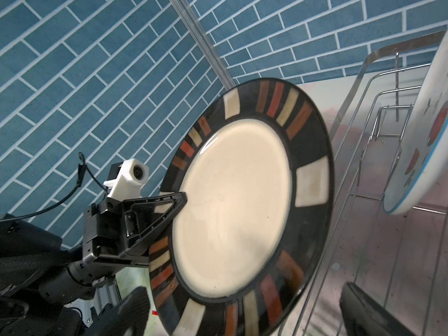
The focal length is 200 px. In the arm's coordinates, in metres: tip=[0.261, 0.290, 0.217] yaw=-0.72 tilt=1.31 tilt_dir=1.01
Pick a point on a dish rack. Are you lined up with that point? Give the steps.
Dish rack: pixel (431, 259)
Going straight down, the gripper lands at: (271, 313)
Gap right in the picture ~ 0.127 m
Gap up in the picture ~ 0.066 m
Picture right, in the arm's axes = (cos(yaw), sin(yaw)) = (cos(-0.72), sin(-0.72)) = (0.752, -0.659)
Picture up, in the arm's axes = (-sin(yaw), cos(yaw)) = (0.659, 0.752)
Move = gap right * picture right + gap up * picture up = 0.127 * (0.752, -0.659) + 0.066 * (0.659, 0.752) = (0.139, -0.034) m
Target = tip + move = (0.261, 0.290) + (0.139, -0.034) = (0.400, 0.256) m
Distance to move = sqrt(0.139**2 + (-0.034)**2) = 0.143 m
Lined up (within 0.02 m)? 0.143 >= 0.02, so no
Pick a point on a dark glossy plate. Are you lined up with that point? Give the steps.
Dark glossy plate: pixel (234, 321)
Going straight down, the gripper lands at: (271, 313)
Gap right in the picture ~ -0.032 m
Gap up in the picture ~ 0.001 m
Picture right, in the arm's axes = (cos(yaw), sin(yaw)) = (cos(-0.72), sin(-0.72)) = (0.752, -0.659)
Picture up, in the arm's axes = (-sin(yaw), cos(yaw)) = (0.659, 0.752)
Move = gap right * picture right + gap up * picture up = -0.032 * (0.752, -0.659) + 0.001 * (0.659, 0.752) = (-0.023, 0.022) m
Target = tip + move = (0.261, 0.290) + (-0.023, 0.022) = (0.238, 0.312) m
Distance to move = sqrt((-0.023)**2 + 0.022**2) = 0.032 m
Lined up (within 0.02 m)? 0.032 >= 0.02, so no
